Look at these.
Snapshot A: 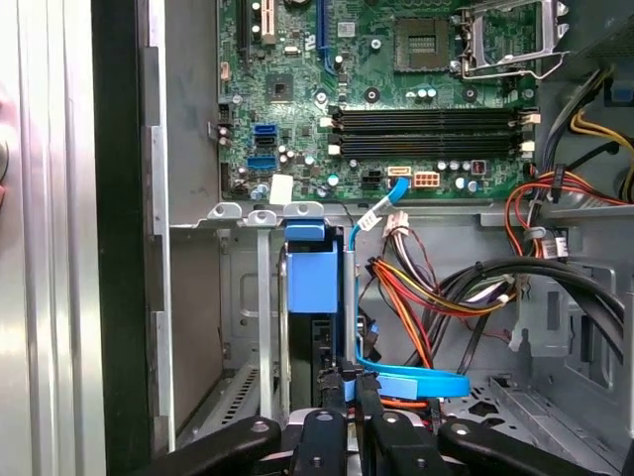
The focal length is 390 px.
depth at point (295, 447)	3.9 inches
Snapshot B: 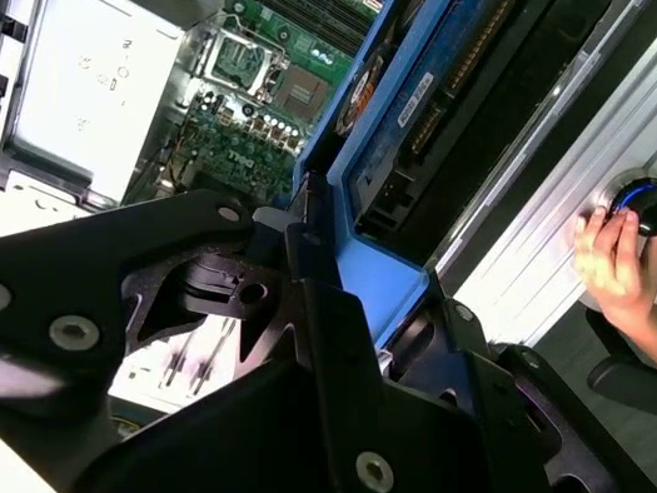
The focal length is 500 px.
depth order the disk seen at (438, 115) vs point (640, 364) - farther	point (640, 364)
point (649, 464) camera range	79.3 inches
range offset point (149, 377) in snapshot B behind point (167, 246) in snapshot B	21.7 inches
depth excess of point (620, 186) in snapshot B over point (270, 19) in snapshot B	4.3 inches
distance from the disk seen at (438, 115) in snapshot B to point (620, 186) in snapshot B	20.1 inches
